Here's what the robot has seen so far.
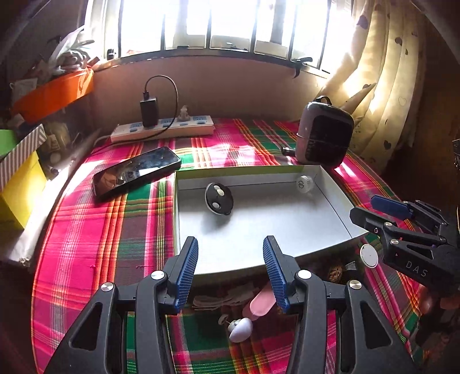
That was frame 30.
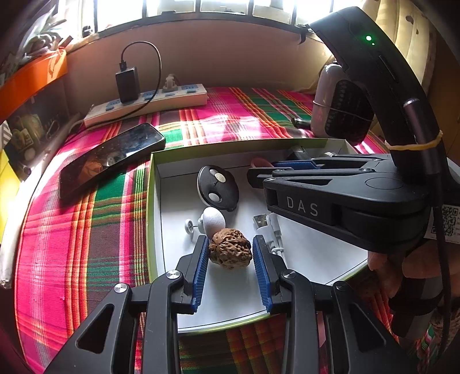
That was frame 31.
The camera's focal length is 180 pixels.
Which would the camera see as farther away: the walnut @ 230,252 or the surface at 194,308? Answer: The walnut @ 230,252.
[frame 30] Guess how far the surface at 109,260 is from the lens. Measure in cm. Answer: 16.1 centimeters.
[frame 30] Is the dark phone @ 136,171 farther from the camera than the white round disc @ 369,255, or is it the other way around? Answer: The dark phone.
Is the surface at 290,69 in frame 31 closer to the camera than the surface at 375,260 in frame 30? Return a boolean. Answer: False
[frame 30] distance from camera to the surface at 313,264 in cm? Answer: 17.2 centimeters.
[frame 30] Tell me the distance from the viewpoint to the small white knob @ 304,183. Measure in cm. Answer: 25.9 centimeters.
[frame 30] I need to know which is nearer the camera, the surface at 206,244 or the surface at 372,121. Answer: The surface at 206,244.
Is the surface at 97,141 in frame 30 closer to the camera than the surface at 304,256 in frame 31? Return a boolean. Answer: False
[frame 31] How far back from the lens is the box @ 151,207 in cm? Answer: 12.3 centimeters.
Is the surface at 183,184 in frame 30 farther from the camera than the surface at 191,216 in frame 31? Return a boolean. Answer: True
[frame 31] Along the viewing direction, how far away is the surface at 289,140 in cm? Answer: 17.9 centimeters.
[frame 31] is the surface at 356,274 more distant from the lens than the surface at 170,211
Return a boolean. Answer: False
